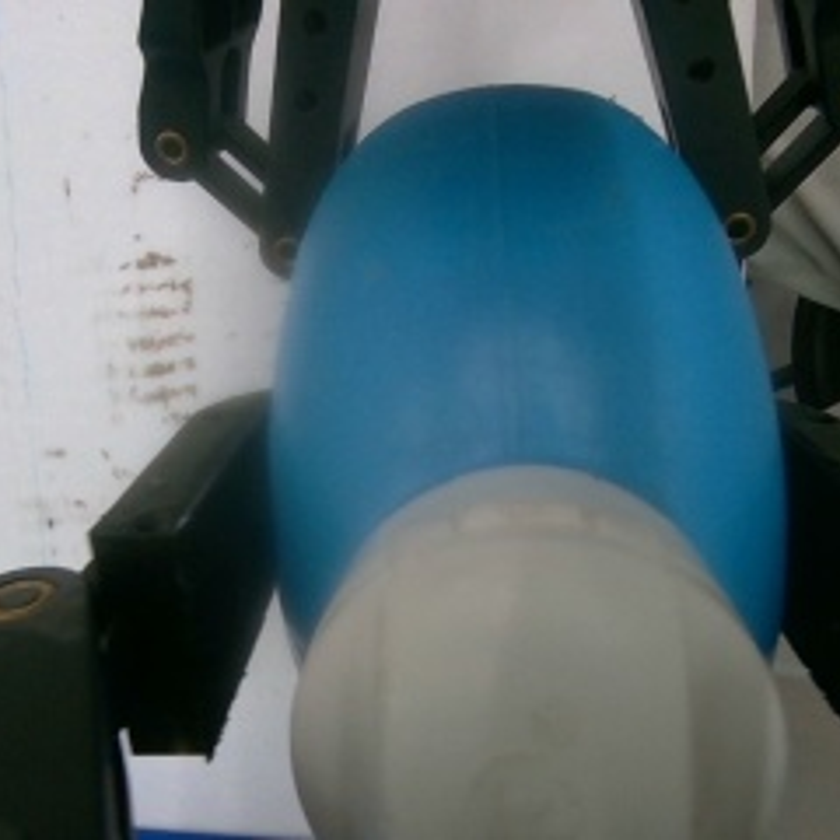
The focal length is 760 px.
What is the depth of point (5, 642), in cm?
7.5
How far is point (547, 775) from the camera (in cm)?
4.1
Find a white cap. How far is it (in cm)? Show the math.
Position in the image: (533, 694)
Opposite edges: (309, 652), (757, 652)
Size in the image = 757 - 309 = 448 px
Real size ≈ 2.6 cm
Depth = focal length * real size / size in the image = 760 * 2.6 / 448 = 4.4 cm
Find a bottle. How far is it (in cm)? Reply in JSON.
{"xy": [523, 439], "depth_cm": 5.6}
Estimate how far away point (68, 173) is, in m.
0.317
